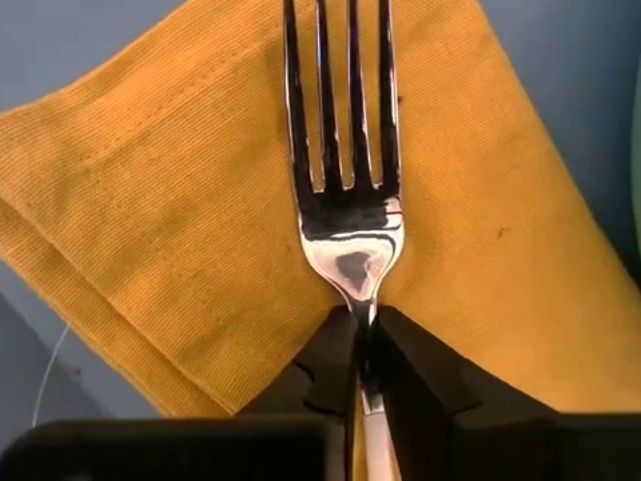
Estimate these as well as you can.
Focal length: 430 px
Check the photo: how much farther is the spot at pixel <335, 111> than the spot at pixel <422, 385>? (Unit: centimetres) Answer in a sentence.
I'd say 2.6 centimetres.
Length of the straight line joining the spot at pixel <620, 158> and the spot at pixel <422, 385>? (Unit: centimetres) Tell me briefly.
~8.8 centimetres
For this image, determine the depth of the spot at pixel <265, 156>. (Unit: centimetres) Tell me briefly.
Roughly 9.5 centimetres from the viewpoint.
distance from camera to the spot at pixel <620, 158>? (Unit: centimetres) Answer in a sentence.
It's roughly 11.2 centimetres from the lens.
